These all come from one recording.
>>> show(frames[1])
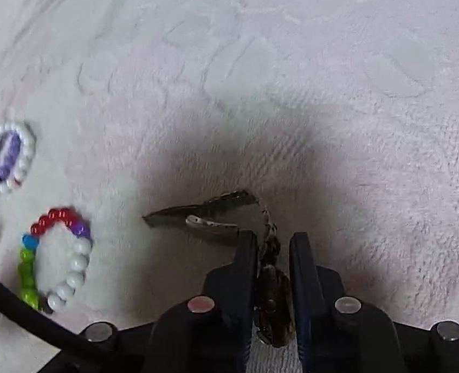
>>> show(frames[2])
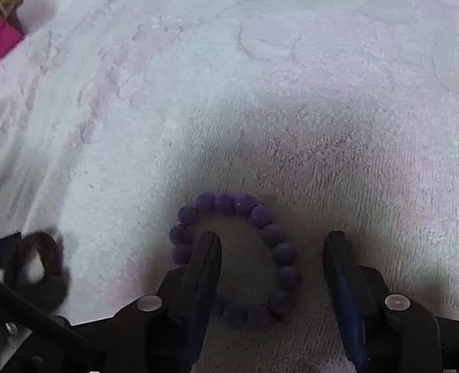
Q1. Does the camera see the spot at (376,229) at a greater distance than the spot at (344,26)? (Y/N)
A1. N

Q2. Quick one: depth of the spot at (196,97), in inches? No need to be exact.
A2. 7 inches

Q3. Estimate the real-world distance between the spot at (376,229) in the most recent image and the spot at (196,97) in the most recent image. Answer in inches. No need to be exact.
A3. 5 inches

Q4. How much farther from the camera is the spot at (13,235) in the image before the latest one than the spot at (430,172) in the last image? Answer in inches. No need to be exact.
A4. 3 inches

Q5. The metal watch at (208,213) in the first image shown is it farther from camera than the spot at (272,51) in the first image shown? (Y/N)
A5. N

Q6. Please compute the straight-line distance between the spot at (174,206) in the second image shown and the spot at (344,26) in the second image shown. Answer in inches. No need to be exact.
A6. 5 inches

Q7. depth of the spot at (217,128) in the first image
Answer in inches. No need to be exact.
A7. 7 inches

